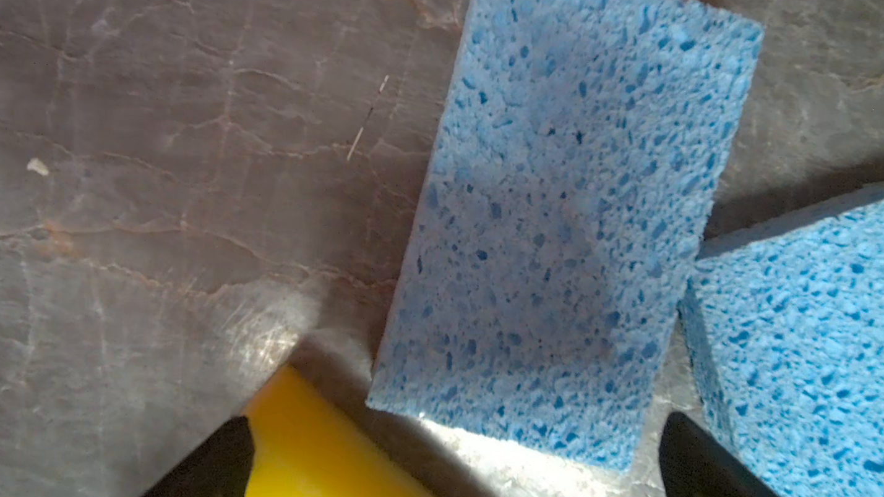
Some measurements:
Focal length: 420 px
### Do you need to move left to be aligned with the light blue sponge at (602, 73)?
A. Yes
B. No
B

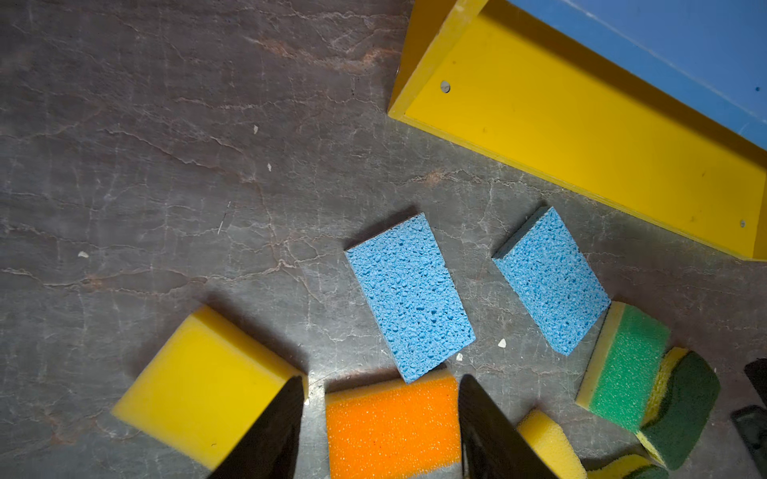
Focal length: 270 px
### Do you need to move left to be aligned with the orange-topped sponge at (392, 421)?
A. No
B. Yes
A

